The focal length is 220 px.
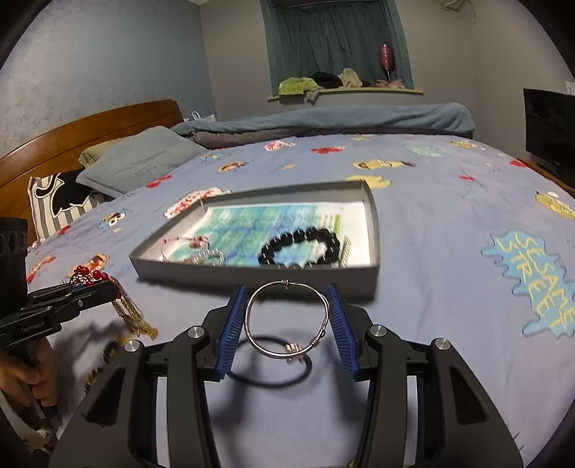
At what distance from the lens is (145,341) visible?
0.158 meters

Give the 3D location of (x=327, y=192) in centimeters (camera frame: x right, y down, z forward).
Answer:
(6.3, -6.4, 31.9)

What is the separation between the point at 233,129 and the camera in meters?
1.174

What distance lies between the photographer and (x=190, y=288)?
0.713ft

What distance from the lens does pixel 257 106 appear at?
2.122 metres

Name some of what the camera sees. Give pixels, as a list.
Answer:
- black bead bracelet [300,247]
- pink cord bracelet [183,243]
- dark hair tie [269,378]
- silver bead bracelet [208,257]
- silver bangle [286,320]
- wooden headboard [72,130]

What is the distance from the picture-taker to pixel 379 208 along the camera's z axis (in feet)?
0.945

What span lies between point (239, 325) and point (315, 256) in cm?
14.4

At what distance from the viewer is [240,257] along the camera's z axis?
0.254 metres

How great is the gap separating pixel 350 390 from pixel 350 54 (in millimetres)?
3086

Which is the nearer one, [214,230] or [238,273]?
[238,273]

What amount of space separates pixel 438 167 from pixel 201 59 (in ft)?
8.608

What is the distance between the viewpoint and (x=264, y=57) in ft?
5.803

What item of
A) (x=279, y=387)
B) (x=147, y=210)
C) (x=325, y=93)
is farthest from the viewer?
(x=325, y=93)

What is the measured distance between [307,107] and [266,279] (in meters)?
2.302

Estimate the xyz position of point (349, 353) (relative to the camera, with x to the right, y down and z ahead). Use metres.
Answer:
(0.024, 0.043, 0.070)

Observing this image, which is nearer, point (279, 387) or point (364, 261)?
point (279, 387)

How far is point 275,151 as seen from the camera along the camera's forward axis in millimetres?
829
